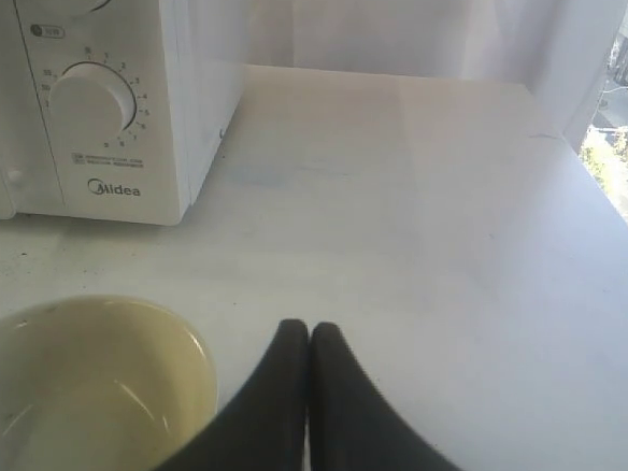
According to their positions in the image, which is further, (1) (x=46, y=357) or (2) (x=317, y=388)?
(1) (x=46, y=357)

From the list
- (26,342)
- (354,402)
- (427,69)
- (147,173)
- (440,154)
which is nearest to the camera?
(354,402)

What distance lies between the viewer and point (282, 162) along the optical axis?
51.6 centimetres

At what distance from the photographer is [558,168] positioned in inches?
20.85

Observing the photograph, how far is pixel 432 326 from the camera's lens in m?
0.346

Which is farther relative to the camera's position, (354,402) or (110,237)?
(110,237)

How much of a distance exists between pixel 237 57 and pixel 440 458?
0.543 meters

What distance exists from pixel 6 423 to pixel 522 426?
0.262 metres

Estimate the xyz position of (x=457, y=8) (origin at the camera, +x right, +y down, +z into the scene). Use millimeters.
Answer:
(190, -301, 699)

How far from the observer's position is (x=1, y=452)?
0.843 ft

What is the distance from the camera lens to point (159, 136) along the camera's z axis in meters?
0.342

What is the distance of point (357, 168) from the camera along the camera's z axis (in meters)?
0.514

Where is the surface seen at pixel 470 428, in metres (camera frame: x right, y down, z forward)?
(0.083, 0.102, 0.287)

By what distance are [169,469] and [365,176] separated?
450 mm

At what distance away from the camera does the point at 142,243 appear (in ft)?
1.326

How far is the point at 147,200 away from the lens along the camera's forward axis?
376mm

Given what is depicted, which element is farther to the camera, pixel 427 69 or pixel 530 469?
pixel 427 69

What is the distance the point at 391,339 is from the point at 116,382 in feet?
0.533

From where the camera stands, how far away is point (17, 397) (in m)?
0.263

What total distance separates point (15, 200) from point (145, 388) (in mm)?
188

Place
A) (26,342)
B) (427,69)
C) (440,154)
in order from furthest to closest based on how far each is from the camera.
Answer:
(427,69) > (440,154) > (26,342)

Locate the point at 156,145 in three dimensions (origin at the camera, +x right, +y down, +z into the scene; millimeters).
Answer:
(-103, -59, 346)

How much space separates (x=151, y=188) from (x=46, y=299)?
0.324 feet
